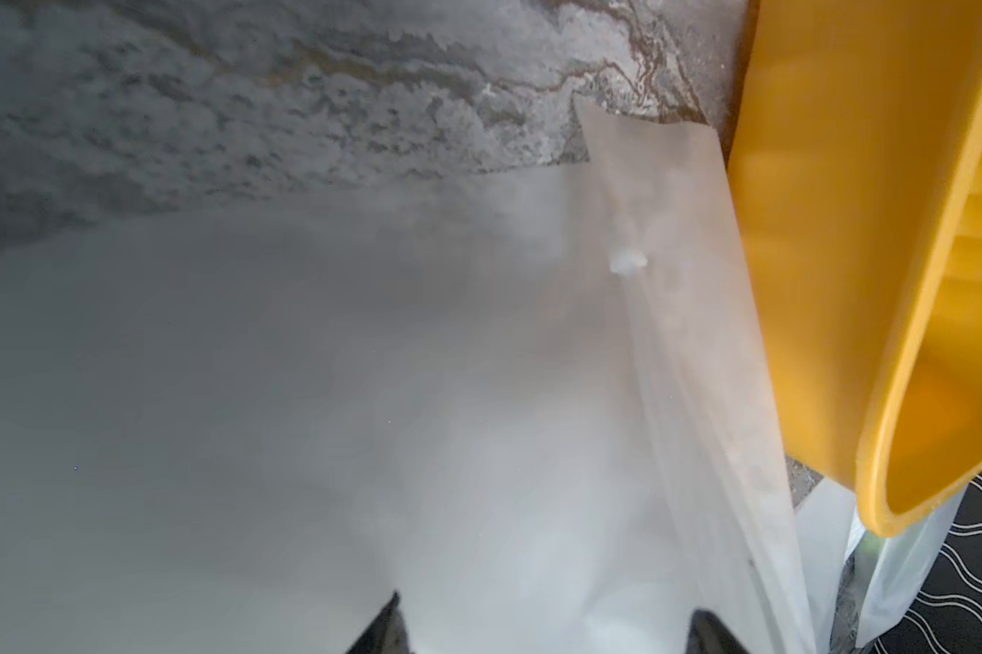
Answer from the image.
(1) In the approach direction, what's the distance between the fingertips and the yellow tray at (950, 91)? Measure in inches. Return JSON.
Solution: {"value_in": 1.9}
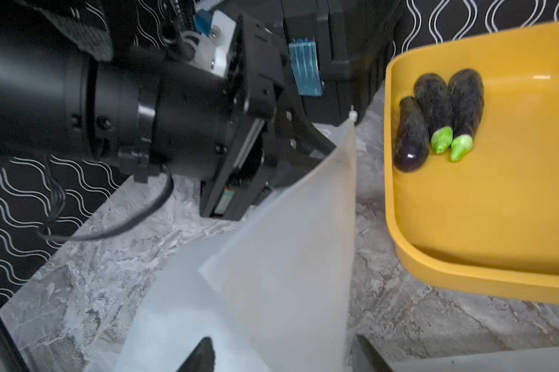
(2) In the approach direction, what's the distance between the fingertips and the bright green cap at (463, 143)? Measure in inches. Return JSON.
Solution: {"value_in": 9.7}
